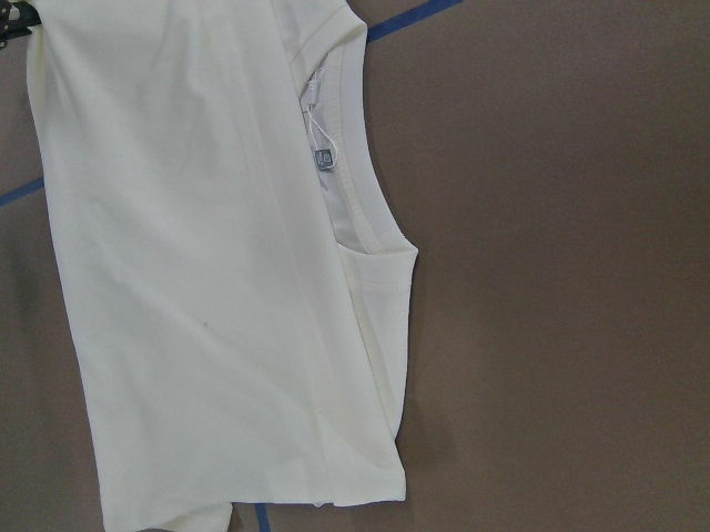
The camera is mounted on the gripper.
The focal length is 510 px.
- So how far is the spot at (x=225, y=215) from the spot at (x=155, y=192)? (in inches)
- Close to 2.9 in.
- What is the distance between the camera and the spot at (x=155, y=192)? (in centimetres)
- Around 42.6 cm.
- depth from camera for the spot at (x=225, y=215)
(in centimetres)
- Looks like 40.1 cm.
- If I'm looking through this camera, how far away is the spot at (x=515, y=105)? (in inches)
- Looks like 12.8 in.
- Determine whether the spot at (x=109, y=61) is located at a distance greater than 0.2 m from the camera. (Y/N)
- Y.
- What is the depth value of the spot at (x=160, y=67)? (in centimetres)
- 42.7 cm.
